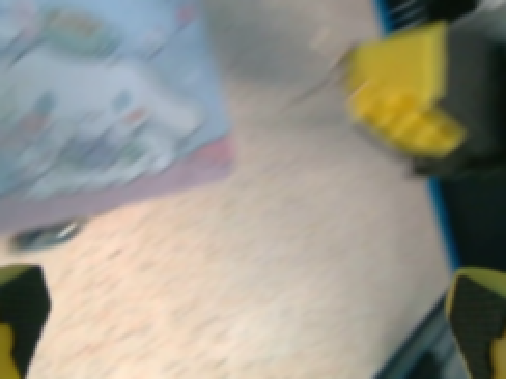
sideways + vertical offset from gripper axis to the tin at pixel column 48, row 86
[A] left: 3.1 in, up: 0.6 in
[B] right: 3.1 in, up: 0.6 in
[A]

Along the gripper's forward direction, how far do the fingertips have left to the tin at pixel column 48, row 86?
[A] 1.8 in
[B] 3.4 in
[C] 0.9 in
[B]

